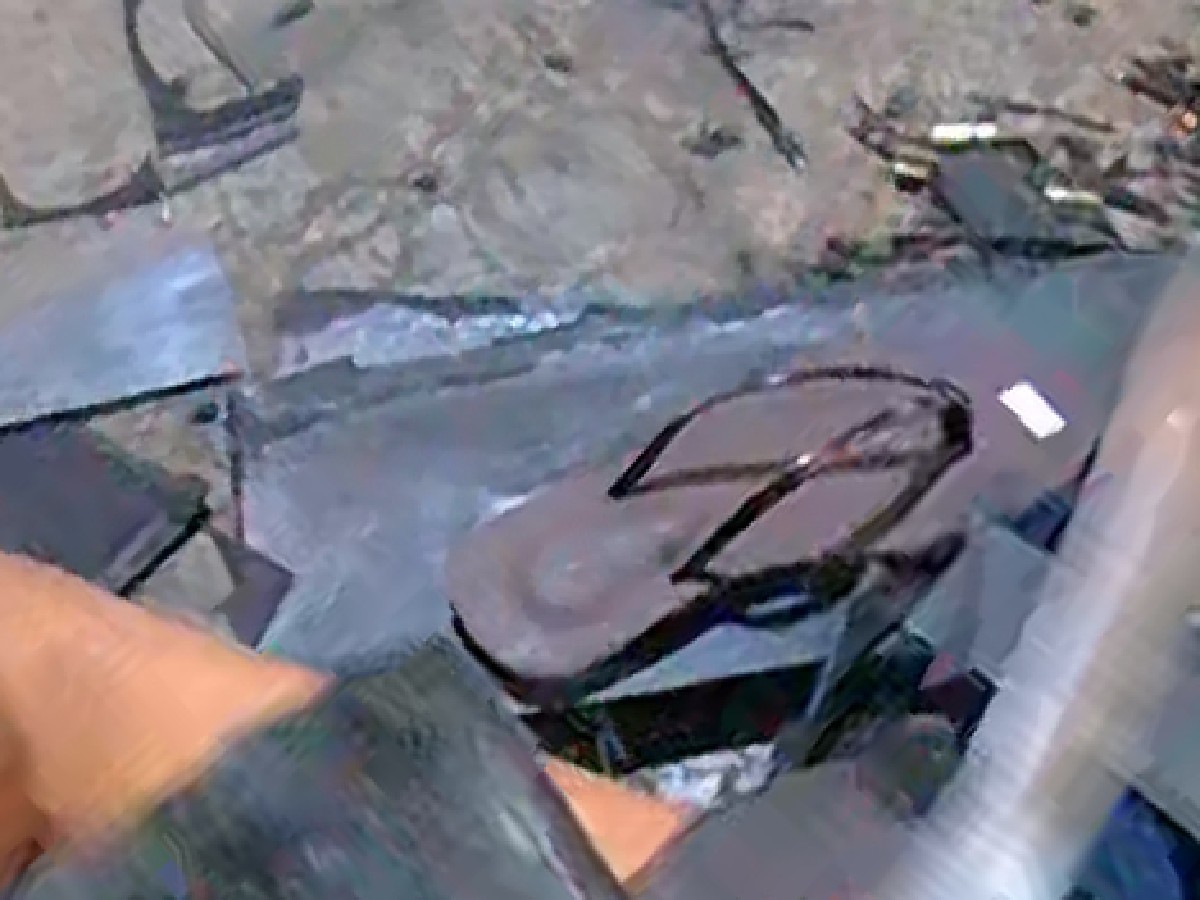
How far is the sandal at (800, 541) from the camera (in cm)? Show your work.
Opposite edges: (448, 603), (1077, 384)
Real size ≈ 25.0 cm
Size in pixels = √((1077 − 448)² + (603 − 384)²) = 666 px
Focal length ≈ 1660 px
Distance from the camera = focal length × real size / size in pixels = 1660 × 25.0 / 666 = 62.3 cm
